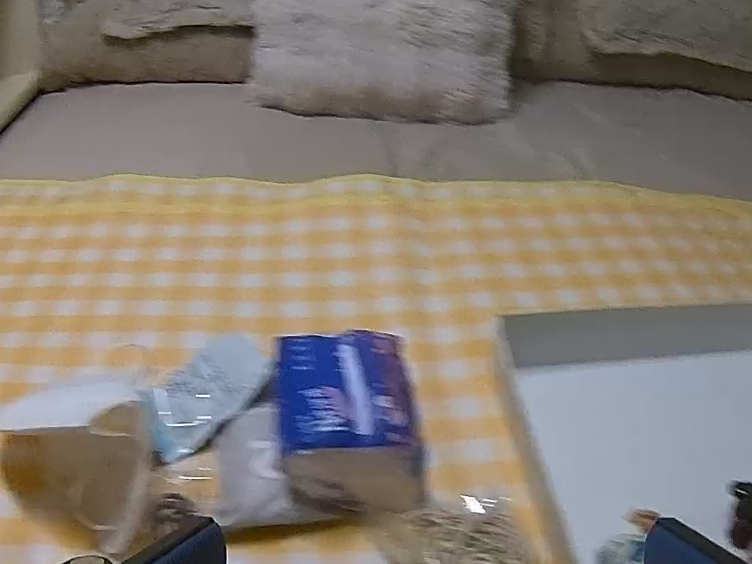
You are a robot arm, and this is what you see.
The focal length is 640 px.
Judging by the image, how wide do you think the tissue box @ (x=349, y=416) is?
I'd say 7.7 cm.
Pick the nearer of the small packet @ (x=225, y=373) and the tissue box @ (x=349, y=416).
The tissue box is nearer the lens.
Next, the distance between the small packet @ (x=225, y=373) and the tissue box @ (x=349, y=416).
Just about 11.6 cm.
I'd like the distance from the camera to the yellow checked cloth.
Approximately 45.8 cm.
